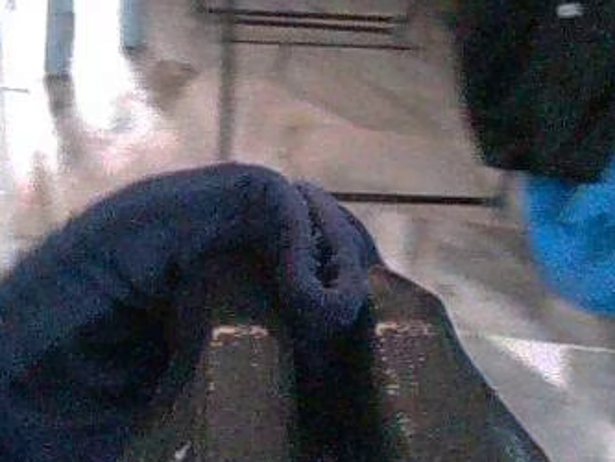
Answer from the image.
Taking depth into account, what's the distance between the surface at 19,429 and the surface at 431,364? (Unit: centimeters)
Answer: 5.8 cm
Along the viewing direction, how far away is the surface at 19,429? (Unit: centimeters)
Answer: 9.7 cm
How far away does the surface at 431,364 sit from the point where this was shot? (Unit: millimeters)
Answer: 69 mm
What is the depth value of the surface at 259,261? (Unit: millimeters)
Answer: 84 mm
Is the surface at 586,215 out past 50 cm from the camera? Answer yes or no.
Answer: yes
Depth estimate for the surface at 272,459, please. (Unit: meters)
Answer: 0.059 m
